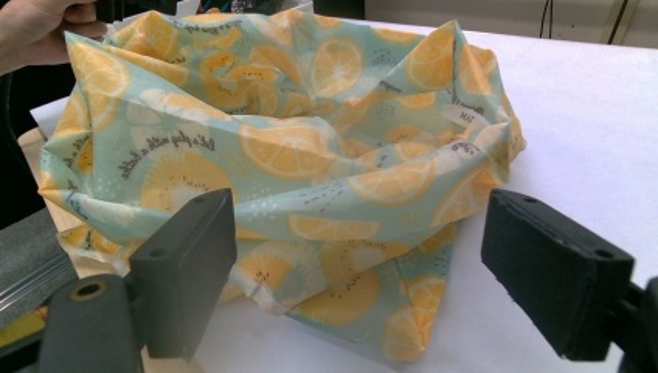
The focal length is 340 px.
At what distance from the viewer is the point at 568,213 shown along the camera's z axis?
0.216 metres

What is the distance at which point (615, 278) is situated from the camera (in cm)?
6.4

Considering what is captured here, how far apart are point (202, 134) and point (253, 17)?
0.151 meters

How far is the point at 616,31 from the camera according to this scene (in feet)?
3.834

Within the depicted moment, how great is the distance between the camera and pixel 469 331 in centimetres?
17.2

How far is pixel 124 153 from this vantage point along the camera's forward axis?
0.172m

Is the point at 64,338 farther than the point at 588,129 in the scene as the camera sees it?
No

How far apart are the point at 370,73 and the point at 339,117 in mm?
43

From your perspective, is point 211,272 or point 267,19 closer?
point 211,272

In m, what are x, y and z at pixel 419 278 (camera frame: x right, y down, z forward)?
(0.052, 0.052, 0.190)

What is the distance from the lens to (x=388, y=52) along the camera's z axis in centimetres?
26.6

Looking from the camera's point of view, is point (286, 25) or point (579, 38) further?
point (579, 38)

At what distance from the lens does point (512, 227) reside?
0.279 ft

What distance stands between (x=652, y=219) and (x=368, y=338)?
0.187 m

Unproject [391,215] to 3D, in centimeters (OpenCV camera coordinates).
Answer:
(2.8, 1.3, 15.1)

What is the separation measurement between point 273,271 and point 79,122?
14.5 centimetres

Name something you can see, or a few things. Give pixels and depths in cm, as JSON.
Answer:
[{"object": "lemon-print cloth bag", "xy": [295, 146], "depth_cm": 16.5}]

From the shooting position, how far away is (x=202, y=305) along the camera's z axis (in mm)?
75
